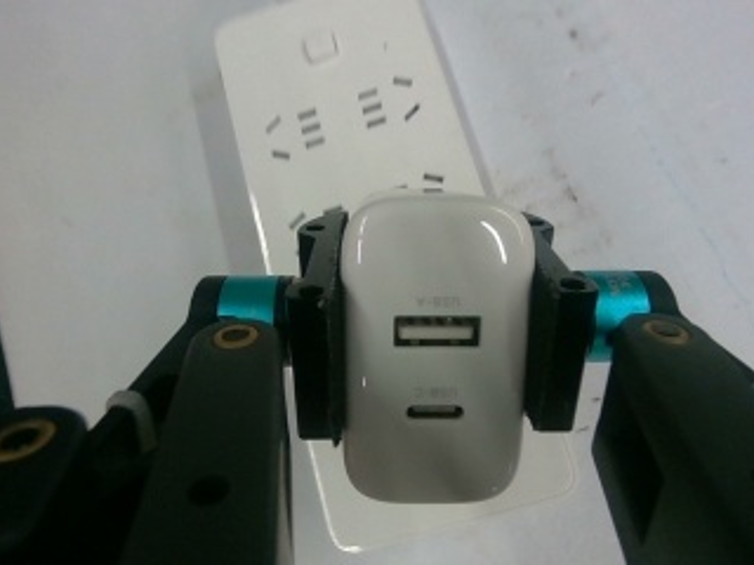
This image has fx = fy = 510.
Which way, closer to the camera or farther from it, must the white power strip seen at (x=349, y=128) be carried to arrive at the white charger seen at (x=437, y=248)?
Closer.
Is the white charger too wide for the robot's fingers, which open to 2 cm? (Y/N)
Y.
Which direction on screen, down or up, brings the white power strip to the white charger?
Down.
